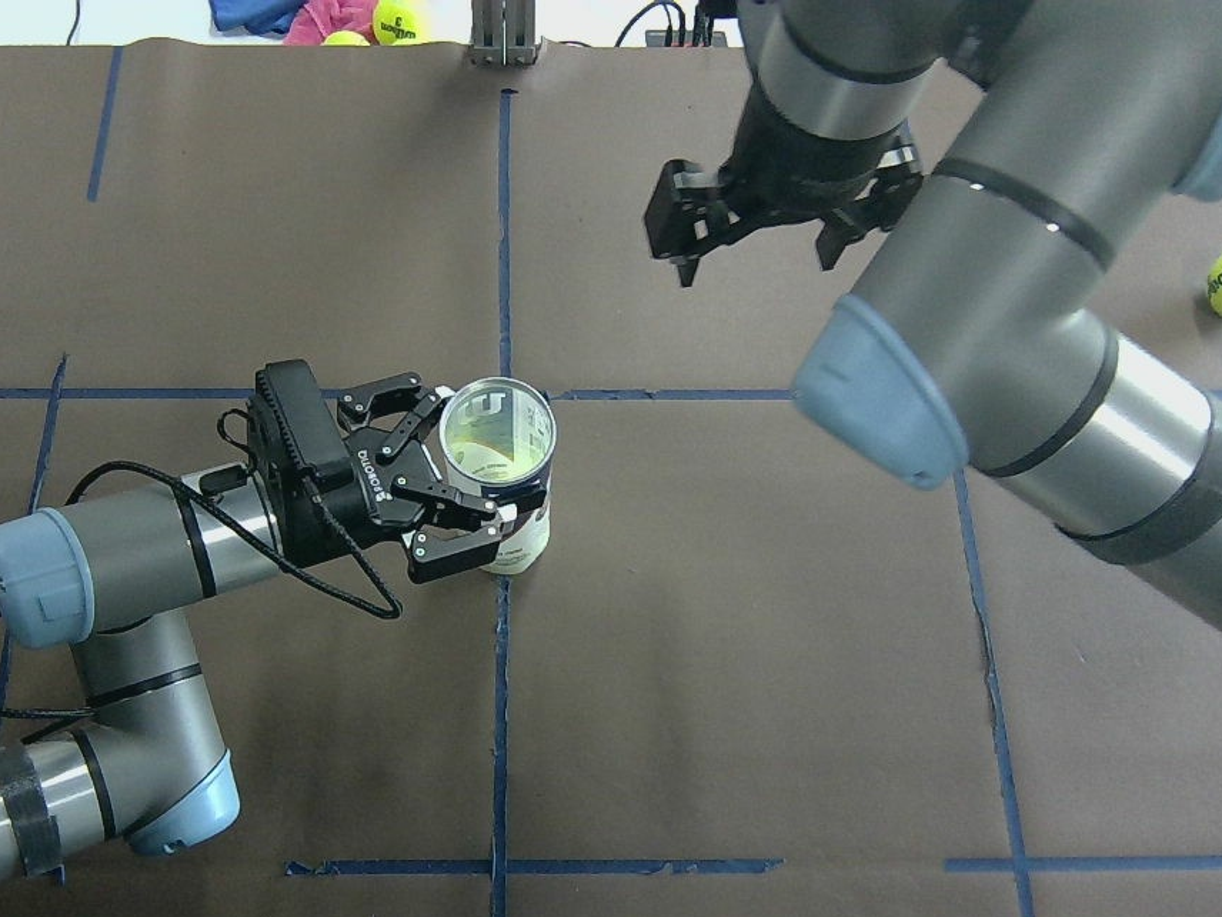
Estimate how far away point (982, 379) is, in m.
0.37
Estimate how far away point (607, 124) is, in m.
1.01
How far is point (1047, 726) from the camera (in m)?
0.80
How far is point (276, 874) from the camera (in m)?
0.76
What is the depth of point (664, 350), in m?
0.91
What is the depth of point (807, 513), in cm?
85.9
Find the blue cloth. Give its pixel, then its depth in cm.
(269, 17), 117.1 cm
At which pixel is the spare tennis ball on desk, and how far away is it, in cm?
(394, 22), 112.2 cm
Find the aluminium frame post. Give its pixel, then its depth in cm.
(503, 32), 99.0 cm
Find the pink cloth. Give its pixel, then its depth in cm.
(316, 20), 115.7 cm
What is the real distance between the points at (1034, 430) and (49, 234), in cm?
89.5
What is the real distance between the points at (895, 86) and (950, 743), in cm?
54.3
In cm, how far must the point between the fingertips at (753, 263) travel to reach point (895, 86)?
21.2
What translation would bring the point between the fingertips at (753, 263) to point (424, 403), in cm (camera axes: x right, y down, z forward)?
-21.4, 8.5, 3.6
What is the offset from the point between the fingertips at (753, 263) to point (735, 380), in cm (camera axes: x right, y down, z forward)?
4.4, 4.0, 26.3
